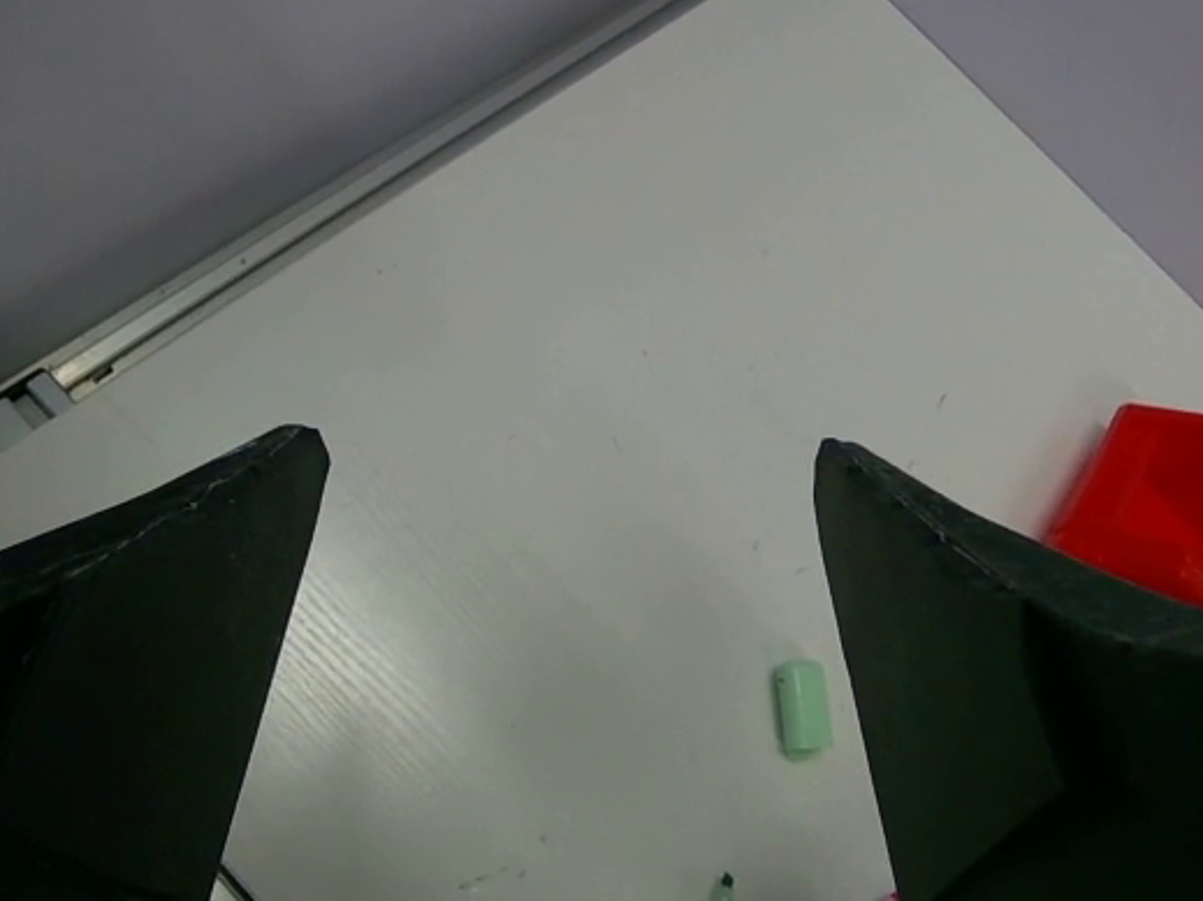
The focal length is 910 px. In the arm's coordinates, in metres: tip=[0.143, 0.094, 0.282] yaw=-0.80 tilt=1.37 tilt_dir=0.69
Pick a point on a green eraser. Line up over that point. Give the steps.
Green eraser: pixel (803, 709)
Going straight down, the gripper lands at: (347, 670)
Offset right in the picture ≈ 0.210 m
Offset up in the picture ≈ -0.008 m
Picture right, in the arm's axes = (cos(yaw), sin(yaw)) = (cos(-0.80), sin(-0.80)) = (0.697, -0.717)
Picture up, in the arm's axes = (-sin(yaw), cos(yaw)) = (0.717, 0.697)
Move = offset right · picture right + offset up · picture up = 0.210 · (0.697, -0.717) + (-0.008) · (0.717, 0.697) = (0.141, -0.156) m
Target = tip + move = (0.143, 0.094) + (0.141, -0.156) = (0.284, -0.062) m
Distance to move = √(0.141² + (-0.156)²) = 0.210 m
Lined up to begin with (within 0.02 m)? 0.210 ≥ 0.02, so no
